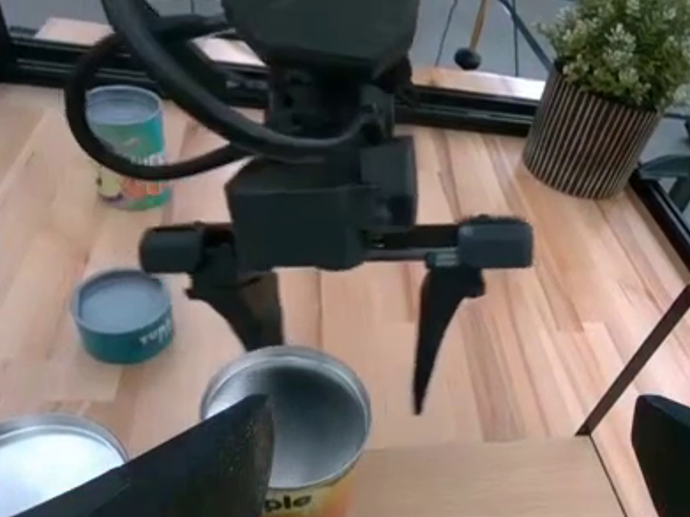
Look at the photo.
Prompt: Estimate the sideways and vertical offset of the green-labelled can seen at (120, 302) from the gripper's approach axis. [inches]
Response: left 8 in, down 3 in

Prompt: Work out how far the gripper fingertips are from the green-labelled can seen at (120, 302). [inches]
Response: 14 in

